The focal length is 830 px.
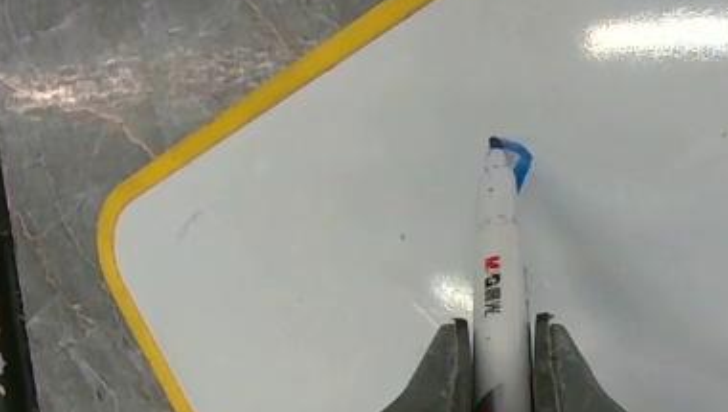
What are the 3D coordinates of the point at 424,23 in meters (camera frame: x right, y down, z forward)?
(0.014, -0.041, 0.190)

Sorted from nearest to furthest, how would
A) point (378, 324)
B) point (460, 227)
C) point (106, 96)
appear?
point (460, 227), point (378, 324), point (106, 96)

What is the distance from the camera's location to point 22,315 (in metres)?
0.298

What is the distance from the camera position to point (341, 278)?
8.61 inches

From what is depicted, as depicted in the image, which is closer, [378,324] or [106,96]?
[378,324]

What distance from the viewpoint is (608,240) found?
6.96 inches

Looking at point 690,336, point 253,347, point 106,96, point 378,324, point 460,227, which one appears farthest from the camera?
point 106,96

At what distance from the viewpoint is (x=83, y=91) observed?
30.2 cm

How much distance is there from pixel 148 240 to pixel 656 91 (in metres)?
0.154

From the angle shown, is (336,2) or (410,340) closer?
(410,340)

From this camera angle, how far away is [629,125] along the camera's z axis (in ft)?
0.553

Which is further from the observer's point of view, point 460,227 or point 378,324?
point 378,324

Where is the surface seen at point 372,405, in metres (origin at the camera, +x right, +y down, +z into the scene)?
(0.003, 0.054, 0.224)

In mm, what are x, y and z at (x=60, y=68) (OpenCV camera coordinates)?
(-99, -46, 302)

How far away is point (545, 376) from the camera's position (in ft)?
0.368

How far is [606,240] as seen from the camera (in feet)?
0.581

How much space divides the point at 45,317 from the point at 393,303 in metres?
0.140

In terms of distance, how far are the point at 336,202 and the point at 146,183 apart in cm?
6.4

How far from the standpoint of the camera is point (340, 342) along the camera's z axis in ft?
0.736

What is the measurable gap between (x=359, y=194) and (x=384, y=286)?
24 mm

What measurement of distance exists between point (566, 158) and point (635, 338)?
0.143ft

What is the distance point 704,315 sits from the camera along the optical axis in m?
0.169
